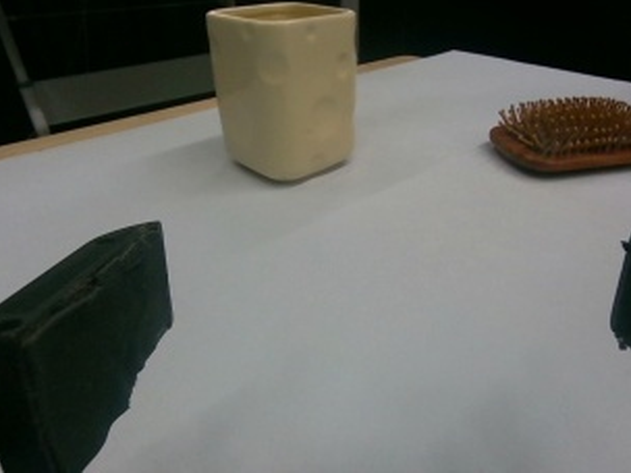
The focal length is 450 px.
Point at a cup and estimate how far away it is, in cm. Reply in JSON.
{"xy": [285, 90], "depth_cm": 28.8}
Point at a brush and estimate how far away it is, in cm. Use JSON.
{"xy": [580, 133], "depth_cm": 34.7}
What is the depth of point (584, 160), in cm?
33.9
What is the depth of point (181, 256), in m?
0.257
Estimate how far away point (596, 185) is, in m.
0.331
